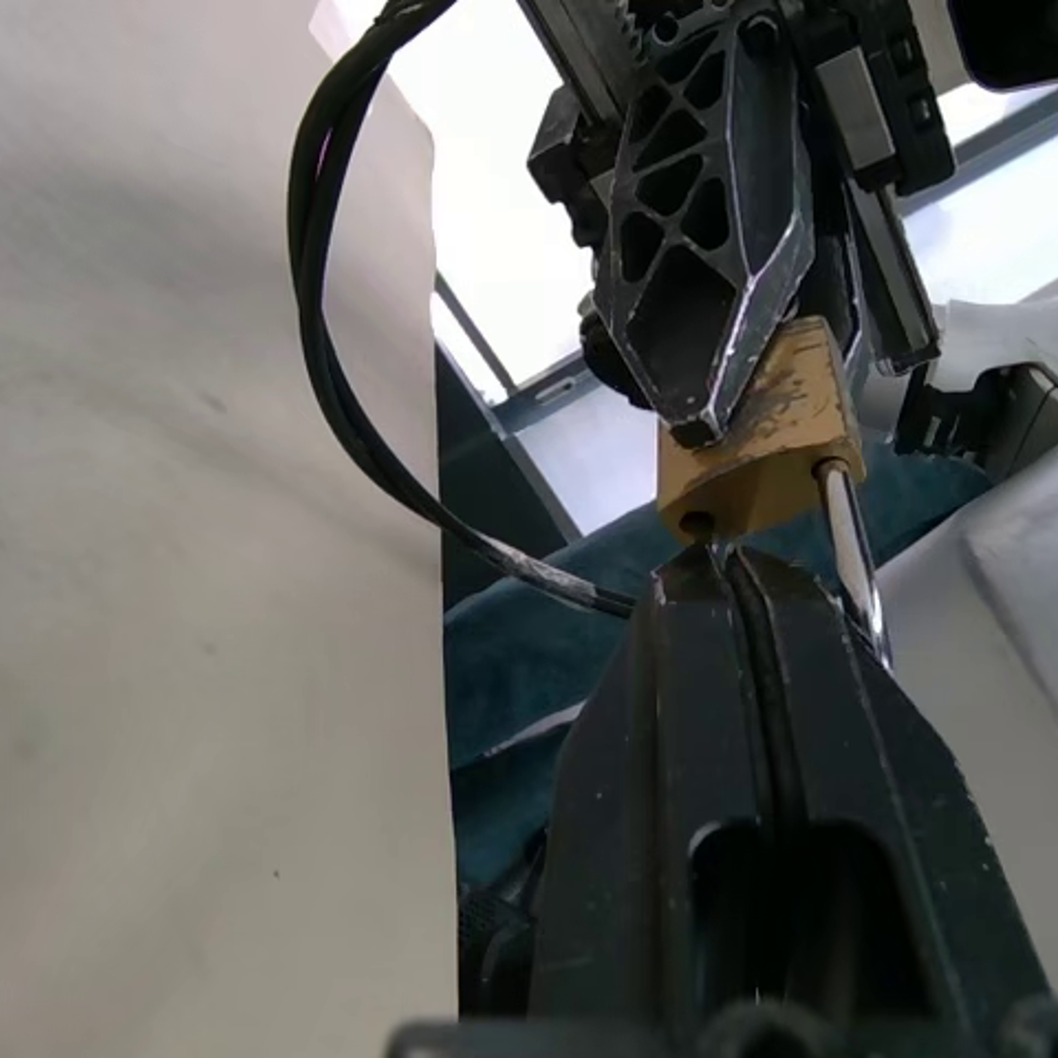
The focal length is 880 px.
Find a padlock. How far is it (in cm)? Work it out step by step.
Position in the image: (748, 450)
Edge pixels: (666, 520), (853, 492)
Size in pixels = √((853 - 666)² + (520 - 492)²) = 189 px
Actual size ≈ 2.3 cm
Distance from the camera = focal length × actual size / size in pixels = 880 × 2.3 / 189 = 10.7 cm
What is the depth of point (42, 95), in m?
0.247
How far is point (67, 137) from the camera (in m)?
0.248
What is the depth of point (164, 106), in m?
0.306
